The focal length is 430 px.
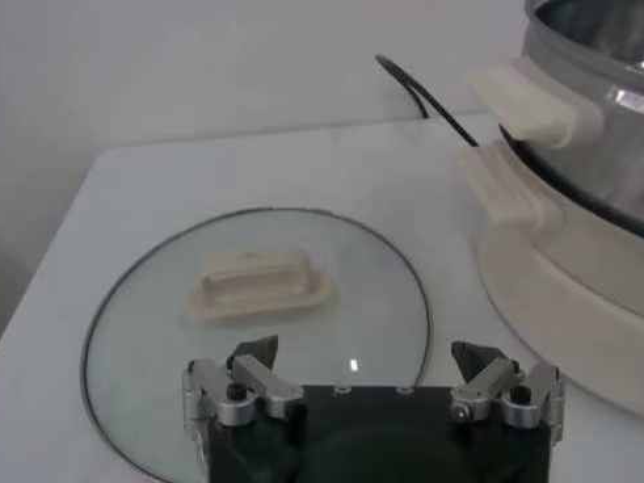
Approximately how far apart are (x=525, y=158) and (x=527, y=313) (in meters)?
0.12

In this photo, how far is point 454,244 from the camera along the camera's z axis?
0.42 m

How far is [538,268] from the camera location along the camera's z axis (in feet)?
0.91

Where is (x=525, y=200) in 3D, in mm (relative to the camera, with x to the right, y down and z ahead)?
(121, -24, 249)

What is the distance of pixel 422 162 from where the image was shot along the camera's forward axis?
52.3 cm

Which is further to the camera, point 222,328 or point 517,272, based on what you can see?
point 222,328

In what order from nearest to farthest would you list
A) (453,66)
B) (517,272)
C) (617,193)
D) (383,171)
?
1. (617,193)
2. (517,272)
3. (383,171)
4. (453,66)

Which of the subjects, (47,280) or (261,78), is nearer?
(47,280)

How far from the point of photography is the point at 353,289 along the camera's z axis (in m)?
0.38

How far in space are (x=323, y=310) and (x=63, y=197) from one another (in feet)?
1.48

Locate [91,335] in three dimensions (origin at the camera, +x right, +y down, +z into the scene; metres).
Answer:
(-0.186, 0.076, 0.355)

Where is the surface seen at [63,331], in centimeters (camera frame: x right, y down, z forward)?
(-21.3, 7.4, 36.4)

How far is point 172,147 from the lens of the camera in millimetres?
571

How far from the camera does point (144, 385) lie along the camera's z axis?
320 mm

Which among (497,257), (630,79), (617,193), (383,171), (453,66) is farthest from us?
(453,66)

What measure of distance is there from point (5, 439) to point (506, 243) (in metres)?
0.38

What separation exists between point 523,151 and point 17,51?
0.54 metres

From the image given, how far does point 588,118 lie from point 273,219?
1.010 feet

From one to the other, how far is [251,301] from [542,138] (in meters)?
0.23

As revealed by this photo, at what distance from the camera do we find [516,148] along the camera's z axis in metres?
0.27

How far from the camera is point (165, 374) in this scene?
0.33 metres

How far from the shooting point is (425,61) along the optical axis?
558mm

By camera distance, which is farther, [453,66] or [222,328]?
[453,66]
